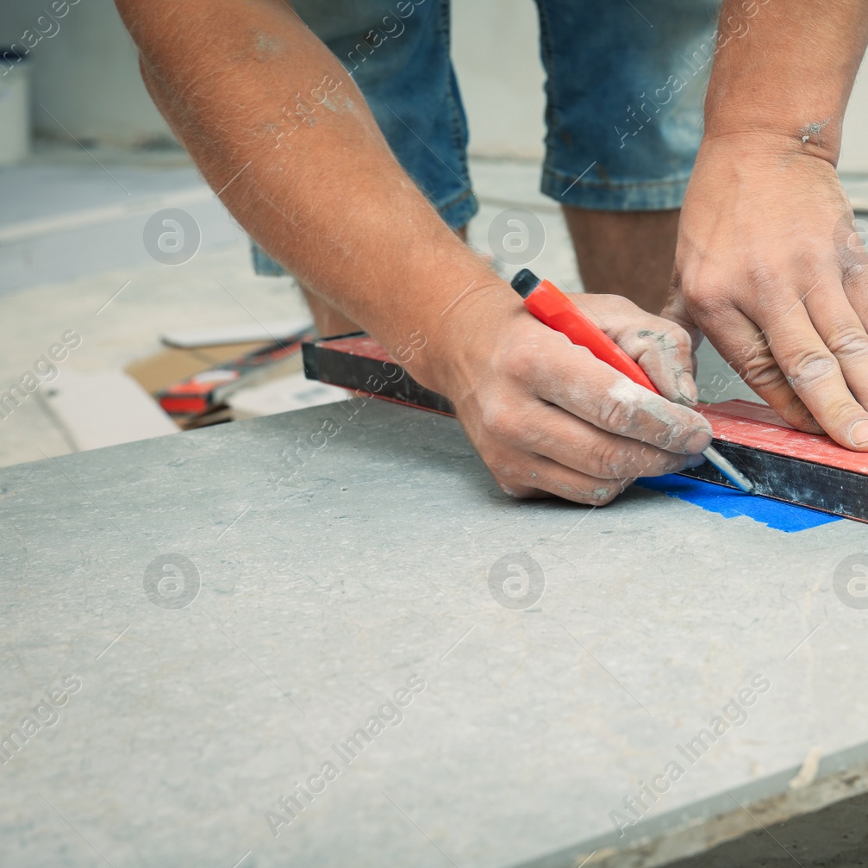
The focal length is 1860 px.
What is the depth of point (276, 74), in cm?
102.6
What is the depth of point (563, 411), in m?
0.94
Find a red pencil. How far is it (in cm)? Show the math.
Position in the image: (599, 345)
Edges: (519, 273), (753, 490)
Span in the image = √((753 - 519)² + (490 - 273)²) = 319 px
Physical span ≈ 16.5 cm
Depth = focal length · physical span / span in the image = 1860 · 16.5 / 319 = 96.2 cm
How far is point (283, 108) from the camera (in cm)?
102.1
